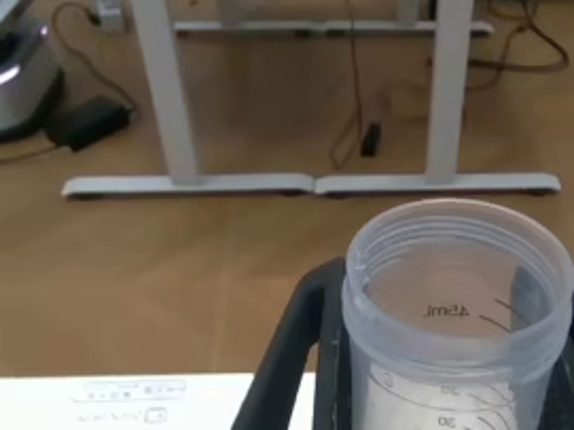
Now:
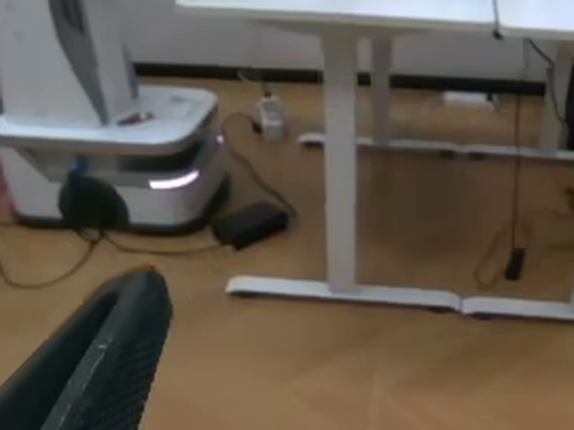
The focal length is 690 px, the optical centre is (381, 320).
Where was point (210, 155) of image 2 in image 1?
[32, 49]
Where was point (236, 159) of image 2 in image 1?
[70, 54]
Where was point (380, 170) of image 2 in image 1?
[231, 55]
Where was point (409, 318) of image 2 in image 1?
[260, 205]
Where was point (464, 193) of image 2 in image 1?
[321, 73]
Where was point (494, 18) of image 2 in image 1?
out of view
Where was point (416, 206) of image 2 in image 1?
[269, 90]
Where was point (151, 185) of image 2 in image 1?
out of view
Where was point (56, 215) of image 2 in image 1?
out of view
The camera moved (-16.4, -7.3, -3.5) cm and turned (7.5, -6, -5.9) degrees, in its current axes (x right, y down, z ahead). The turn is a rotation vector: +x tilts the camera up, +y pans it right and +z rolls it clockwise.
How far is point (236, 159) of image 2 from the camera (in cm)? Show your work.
Same point in image 1: (70, 54)
Lens distortion: small
With the camera's turn undone = (70, 54) rotated by (-7.5, 6, 5.9) degrees = (186, 137)
Parallax in x = 186 - 236 = -50 px
Pixels from centre = 186 - 381 = -195 px
Depth = (focal length * move right - pixels from centre * move ahead) / parallax = (690 * (-16.4) - (-195) * (-3.5)) / (-50) = (-11316 - 682.5) / (-50) = -11998.5 / (-50) = 240.0 cm
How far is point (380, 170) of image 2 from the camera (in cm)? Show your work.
Same point in image 1: (231, 55)
Lens distortion: small
With the camera's turn undone = (231, 55) rotated by (-7.5, 6, 5.9) degrees = (332, 148)
Parallax in x = 332 - 380 = -48 px
Pixels from centre = 332 - 381 = -49 px
Depth = (focal length * move right - pixels from centre * move ahead) / parallax = (690 * (-16.4) - (-49) * (-3.5)) / (-48) = (-11316 - 171.5) / (-48) = -11487.5 / (-48) = 239.3 cm
